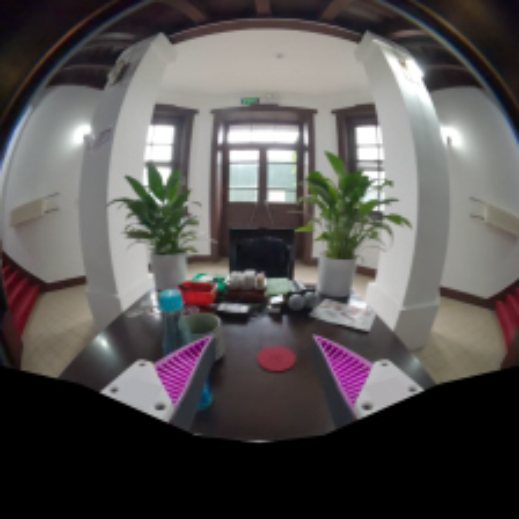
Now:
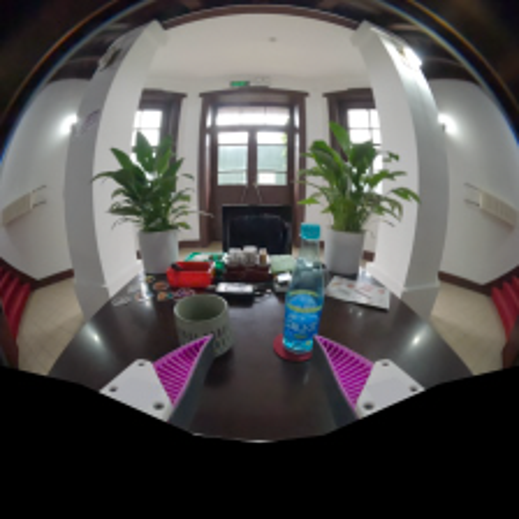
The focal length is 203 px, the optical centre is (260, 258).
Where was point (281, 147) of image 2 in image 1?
[291, 165]
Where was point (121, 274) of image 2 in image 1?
[133, 286]
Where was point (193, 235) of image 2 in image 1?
[204, 251]
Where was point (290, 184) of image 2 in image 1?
[300, 202]
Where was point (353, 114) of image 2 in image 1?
[360, 131]
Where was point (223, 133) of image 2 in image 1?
[234, 150]
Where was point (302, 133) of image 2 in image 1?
[311, 151]
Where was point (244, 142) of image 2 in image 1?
[255, 160]
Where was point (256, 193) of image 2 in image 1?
[266, 211]
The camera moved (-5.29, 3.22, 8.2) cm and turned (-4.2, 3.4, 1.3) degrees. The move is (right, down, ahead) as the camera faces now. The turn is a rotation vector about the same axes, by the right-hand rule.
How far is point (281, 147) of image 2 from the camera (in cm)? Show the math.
In image 1: (291, 165)
Lens distortion: too large to triangulate
Depth by eye: about 333.8 cm
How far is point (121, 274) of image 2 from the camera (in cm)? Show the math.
In image 1: (133, 286)
Lens distortion: too large to triangulate
Depth by eye: about 129.4 cm
